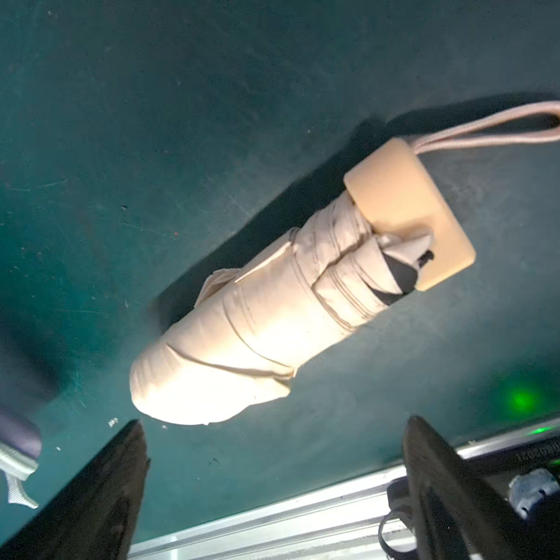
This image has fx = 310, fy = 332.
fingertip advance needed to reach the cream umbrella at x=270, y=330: 40 mm
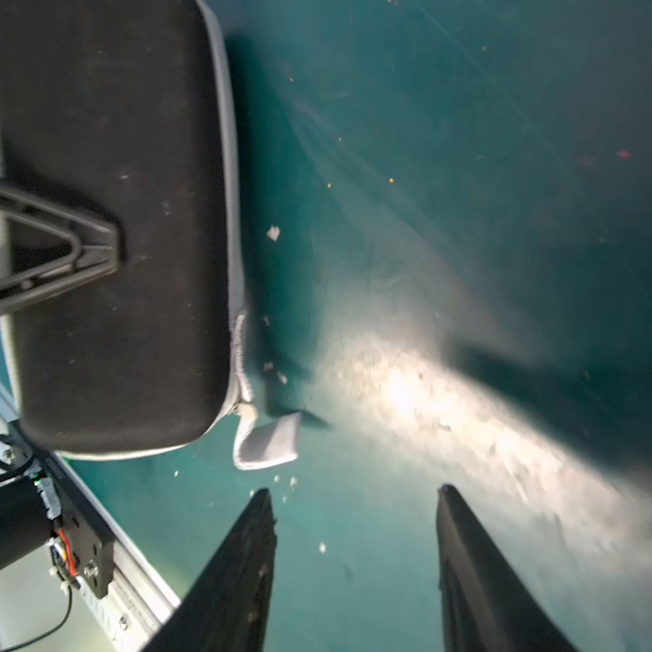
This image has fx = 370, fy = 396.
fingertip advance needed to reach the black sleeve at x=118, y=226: 70 mm
